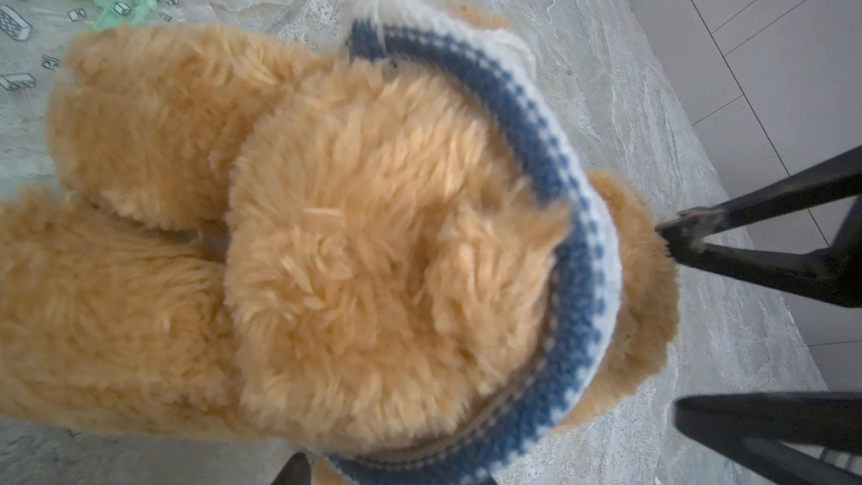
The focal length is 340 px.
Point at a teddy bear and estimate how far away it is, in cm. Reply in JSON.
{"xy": [289, 264], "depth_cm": 6.4}
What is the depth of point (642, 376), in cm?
13.9
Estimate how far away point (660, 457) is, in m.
0.26
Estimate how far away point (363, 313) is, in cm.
6.3
